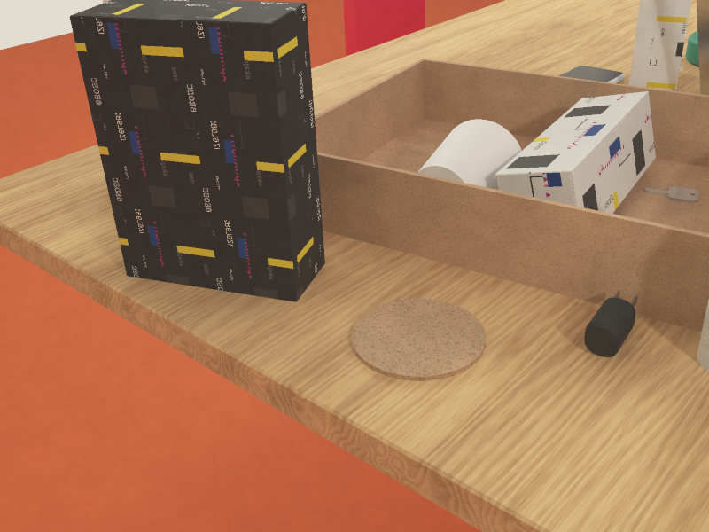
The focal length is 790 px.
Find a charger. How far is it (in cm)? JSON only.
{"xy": [610, 326], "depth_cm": 52.8}
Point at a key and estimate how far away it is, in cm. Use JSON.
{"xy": [678, 193], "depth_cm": 74.4}
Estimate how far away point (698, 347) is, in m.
0.54
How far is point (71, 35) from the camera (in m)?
4.84
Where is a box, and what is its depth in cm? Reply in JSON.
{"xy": [587, 154], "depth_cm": 63.4}
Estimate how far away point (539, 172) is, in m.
0.62
